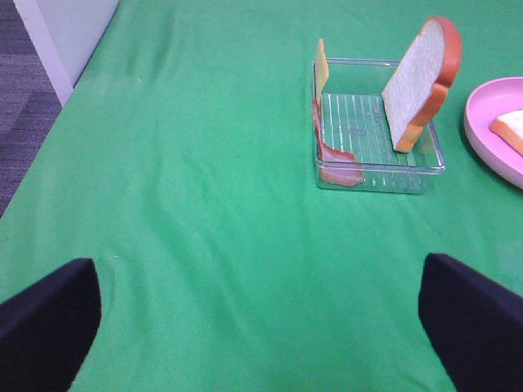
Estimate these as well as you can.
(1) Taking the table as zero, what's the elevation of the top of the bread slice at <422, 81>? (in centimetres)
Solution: The top of the bread slice at <422, 81> is 13.6 cm above the table.
